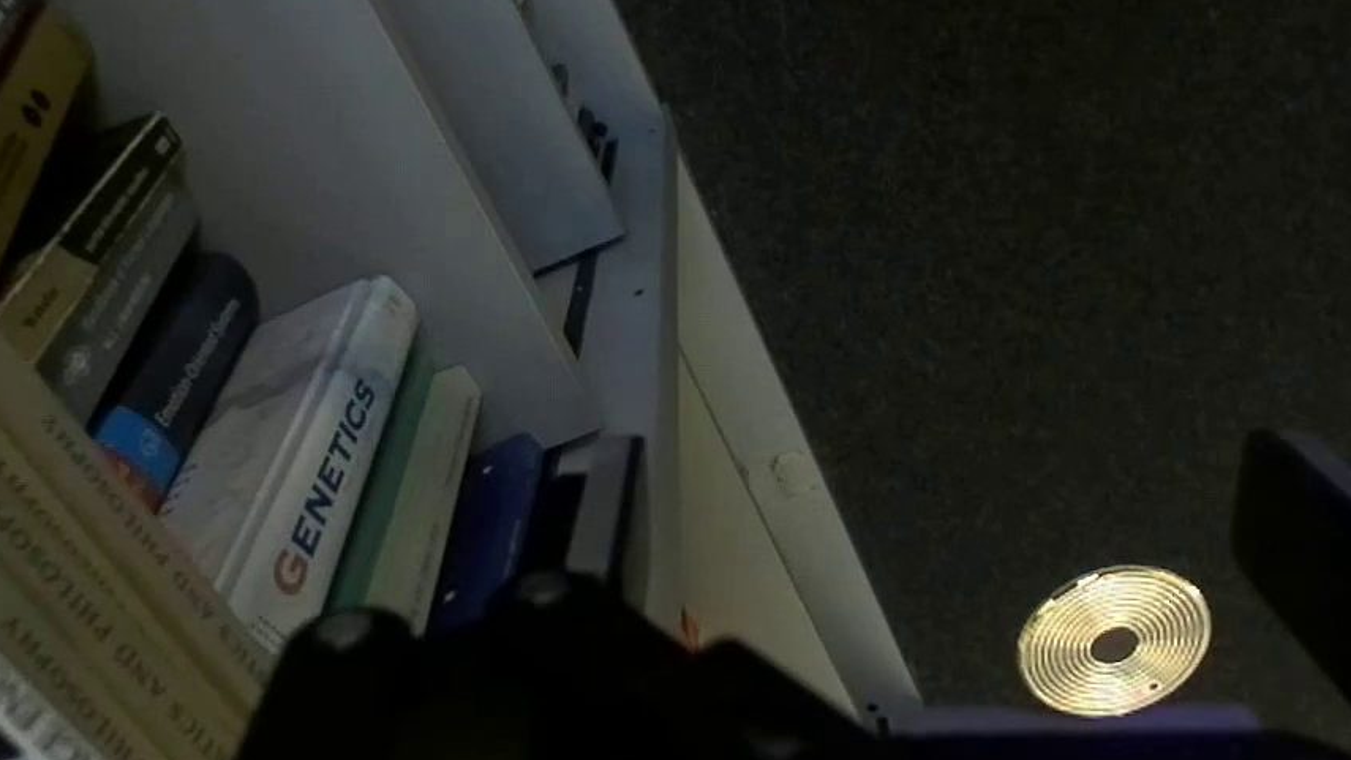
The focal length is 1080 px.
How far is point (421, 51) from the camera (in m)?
0.851
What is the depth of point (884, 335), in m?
1.511
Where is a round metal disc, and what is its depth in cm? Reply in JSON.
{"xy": [1124, 601], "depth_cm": 174.0}
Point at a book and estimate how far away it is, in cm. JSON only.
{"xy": [267, 487], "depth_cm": 42.7}
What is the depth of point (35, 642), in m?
0.153
